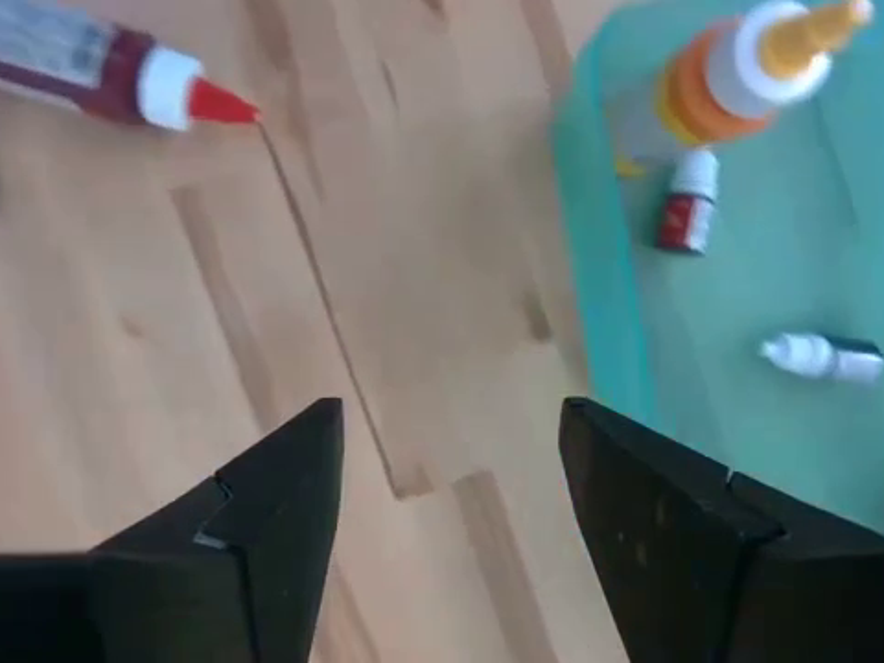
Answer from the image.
the pale cap at 743,67 horizontal offset from tool tip	Right 79 mm
the pale cap at 743,67 forward separation from the jaw tips along the gripper's pointing direction	79 mm
